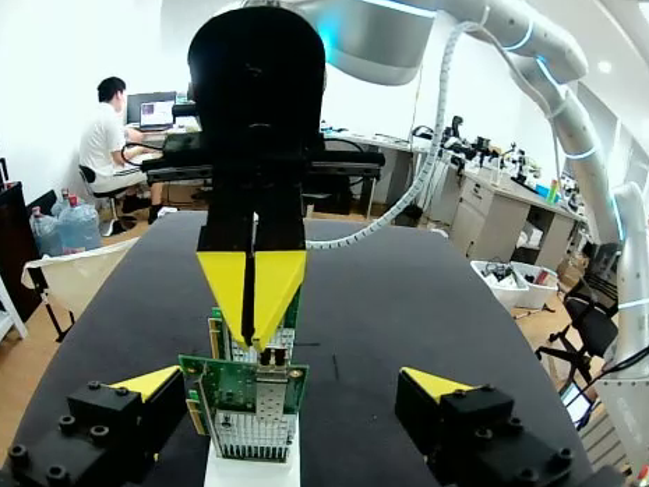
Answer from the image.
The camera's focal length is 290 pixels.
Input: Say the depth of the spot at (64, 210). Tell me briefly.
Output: 1303 millimeters, roughly.
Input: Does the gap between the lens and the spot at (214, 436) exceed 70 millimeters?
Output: yes
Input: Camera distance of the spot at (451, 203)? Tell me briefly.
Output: Looks like 2228 millimeters.
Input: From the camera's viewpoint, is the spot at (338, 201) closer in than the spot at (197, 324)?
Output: no
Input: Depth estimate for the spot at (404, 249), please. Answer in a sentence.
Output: It's about 605 millimeters away.
